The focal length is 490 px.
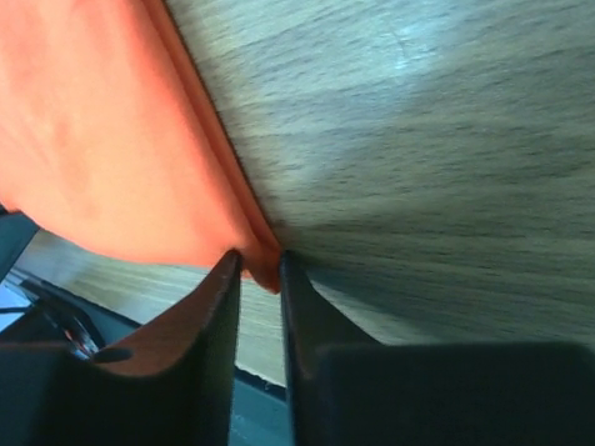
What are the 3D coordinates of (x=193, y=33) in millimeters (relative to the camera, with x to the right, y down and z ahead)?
(-25, -45, 113)

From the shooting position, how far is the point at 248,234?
0.14m

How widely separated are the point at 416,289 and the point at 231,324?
45mm

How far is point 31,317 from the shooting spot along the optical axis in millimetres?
490

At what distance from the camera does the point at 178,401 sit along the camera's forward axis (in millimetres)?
61

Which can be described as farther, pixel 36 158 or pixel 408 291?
pixel 36 158

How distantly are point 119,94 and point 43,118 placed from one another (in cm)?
5.7

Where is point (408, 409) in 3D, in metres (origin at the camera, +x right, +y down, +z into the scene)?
(0.007, 0.012, 0.032)

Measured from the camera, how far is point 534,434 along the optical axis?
1.24 inches

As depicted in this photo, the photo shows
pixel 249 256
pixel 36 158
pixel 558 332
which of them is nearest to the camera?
pixel 558 332

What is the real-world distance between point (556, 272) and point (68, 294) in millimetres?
433

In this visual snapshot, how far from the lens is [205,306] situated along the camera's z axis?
0.331 feet

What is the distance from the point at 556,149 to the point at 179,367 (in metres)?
0.07

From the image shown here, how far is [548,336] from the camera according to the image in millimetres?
103

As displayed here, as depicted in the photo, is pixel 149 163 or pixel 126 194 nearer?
pixel 149 163

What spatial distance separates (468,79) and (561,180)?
0.02 m

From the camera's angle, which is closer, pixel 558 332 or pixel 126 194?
pixel 558 332

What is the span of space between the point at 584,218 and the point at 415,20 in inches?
1.66

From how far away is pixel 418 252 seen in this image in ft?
0.37

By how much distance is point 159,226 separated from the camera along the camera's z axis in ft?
0.55

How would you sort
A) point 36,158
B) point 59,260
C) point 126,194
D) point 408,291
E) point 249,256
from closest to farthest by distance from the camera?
point 408,291 → point 249,256 → point 126,194 → point 36,158 → point 59,260

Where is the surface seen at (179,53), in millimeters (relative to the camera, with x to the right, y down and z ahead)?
(-29, -42, 118)

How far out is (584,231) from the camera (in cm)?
8.3
